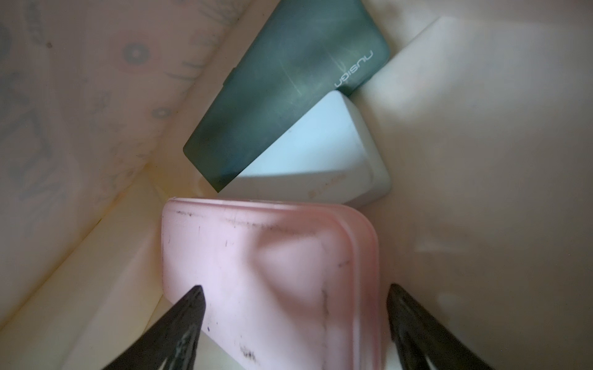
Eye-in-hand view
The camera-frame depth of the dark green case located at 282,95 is 13.5 cm.
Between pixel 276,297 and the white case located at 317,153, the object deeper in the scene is the white case located at 317,153.
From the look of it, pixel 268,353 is 9.5 cm from the camera.
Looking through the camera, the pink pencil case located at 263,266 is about 9.7 cm away.
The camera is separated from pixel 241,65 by 14.8 cm.
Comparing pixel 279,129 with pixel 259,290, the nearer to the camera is pixel 259,290.
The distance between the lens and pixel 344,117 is 11.1 cm.
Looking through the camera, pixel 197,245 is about 13.9 cm away.
